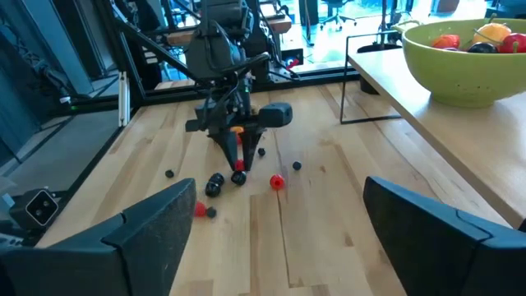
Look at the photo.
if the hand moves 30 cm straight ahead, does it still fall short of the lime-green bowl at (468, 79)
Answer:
No
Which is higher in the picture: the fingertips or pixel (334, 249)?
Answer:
The fingertips
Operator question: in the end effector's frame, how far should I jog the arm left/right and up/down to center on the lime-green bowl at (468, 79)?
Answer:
Right by 18.3 cm; up by 2.9 cm
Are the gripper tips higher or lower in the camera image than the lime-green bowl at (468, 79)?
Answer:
Lower
